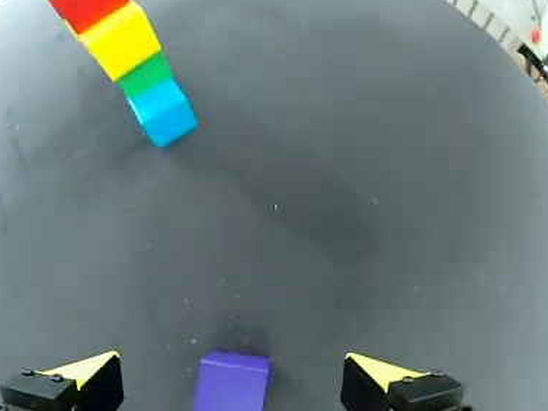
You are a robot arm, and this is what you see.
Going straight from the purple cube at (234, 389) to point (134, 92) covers 0.168m.
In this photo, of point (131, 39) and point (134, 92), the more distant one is point (134, 92).
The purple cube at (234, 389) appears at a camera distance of 0.114m.
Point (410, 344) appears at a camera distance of 0.146m.
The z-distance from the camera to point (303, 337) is 0.149m.
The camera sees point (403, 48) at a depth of 0.221m.
